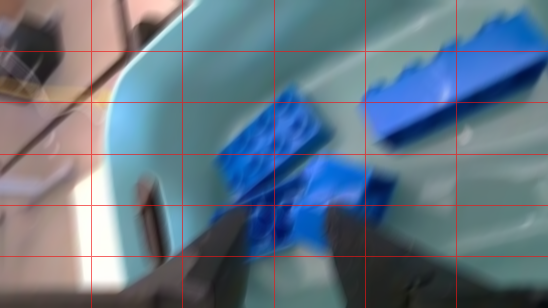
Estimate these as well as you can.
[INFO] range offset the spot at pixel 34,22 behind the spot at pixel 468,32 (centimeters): 191
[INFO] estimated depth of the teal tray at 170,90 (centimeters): 16
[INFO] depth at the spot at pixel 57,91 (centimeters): 199
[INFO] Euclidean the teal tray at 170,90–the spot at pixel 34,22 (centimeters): 255
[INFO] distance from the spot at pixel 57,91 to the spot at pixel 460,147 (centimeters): 236
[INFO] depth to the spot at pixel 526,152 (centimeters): 13
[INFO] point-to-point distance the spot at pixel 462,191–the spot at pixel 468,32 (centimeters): 7
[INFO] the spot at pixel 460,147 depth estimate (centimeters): 14
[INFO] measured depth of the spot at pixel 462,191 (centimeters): 14
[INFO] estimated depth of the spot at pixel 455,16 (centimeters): 16
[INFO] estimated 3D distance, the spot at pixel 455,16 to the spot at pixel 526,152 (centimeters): 7
